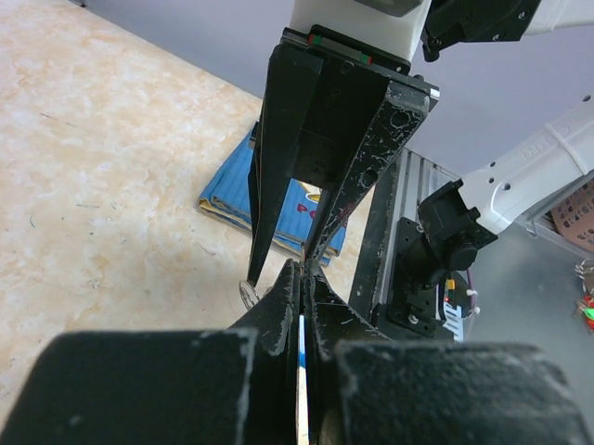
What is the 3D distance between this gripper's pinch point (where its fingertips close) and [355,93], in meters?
0.085

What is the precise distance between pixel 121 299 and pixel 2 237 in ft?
0.437

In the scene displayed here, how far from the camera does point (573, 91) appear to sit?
59.3 centimetres

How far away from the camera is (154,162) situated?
19.27 inches

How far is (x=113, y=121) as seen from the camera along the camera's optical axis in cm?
50.8

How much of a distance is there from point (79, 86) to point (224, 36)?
0.289m

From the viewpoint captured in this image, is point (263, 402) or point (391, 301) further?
point (391, 301)

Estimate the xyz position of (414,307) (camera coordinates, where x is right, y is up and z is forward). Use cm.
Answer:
(14.7, -11.0, 47.3)

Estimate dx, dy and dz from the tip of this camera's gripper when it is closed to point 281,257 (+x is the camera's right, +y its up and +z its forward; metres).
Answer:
(-0.027, -0.025, 0.320)

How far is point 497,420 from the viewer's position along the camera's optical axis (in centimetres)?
2.9

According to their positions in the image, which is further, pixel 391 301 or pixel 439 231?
pixel 391 301

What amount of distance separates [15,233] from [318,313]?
405mm

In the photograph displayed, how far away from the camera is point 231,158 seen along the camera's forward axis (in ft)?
1.730

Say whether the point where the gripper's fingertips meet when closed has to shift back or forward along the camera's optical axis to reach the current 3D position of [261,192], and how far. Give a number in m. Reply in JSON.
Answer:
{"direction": "forward", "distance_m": 0.034}

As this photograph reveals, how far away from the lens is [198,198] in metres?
0.478

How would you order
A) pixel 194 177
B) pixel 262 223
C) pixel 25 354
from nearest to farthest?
pixel 262 223
pixel 25 354
pixel 194 177

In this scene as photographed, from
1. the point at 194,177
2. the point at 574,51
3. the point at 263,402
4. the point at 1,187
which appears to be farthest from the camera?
the point at 574,51

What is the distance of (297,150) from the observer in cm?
19.8

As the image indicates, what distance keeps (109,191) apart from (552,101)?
0.704m

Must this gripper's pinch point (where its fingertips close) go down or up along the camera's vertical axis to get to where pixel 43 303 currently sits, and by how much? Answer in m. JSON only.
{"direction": "down", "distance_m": 0.056}

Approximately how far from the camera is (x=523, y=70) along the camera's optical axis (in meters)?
0.593

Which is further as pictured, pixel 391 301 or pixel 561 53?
pixel 561 53

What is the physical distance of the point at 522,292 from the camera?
0.598 metres

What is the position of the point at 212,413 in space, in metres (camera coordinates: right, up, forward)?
(-0.007, -0.016, 0.030)

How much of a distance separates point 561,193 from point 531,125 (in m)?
0.157

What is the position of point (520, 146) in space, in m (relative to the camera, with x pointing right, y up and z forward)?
(0.230, 0.081, 0.379)

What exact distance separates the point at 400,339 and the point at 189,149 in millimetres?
391
